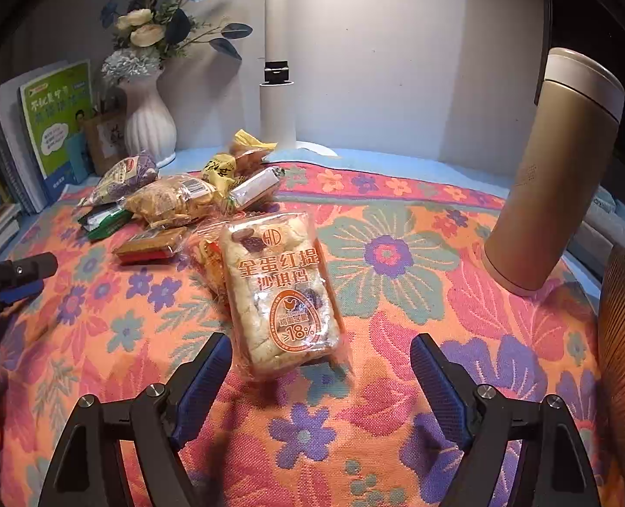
how far past the spot at pixel (240, 465) is the spot at pixel (398, 99), depth-wise
[millimetres] A rough figure will do. Answer: The spot at pixel (398, 99) is 253mm farther back.
How far back from the lens is the spot at pixel (264, 312), in millimetres? A rough figure will do. Answer: Roughly 118mm from the viewpoint.
From the camera, how far is the spot at pixel (382, 143), in millimetres? A rough figure will do. Answer: It's roughly 401mm from the lens.
Depth of the spot at pixel (195, 257) from the viewer, in millimetres? A rough figure will do. Answer: 200mm.
Any idea how far the spot at pixel (240, 465) is from the spot at pixel (398, 99), in millimetres? A rough figure will do. Answer: About 457mm.
Estimate the true distance between the spot at pixel (297, 287) and the spot at pixel (195, 257). [millimetres] A rough figure will do. Answer: That's roughly 115mm.
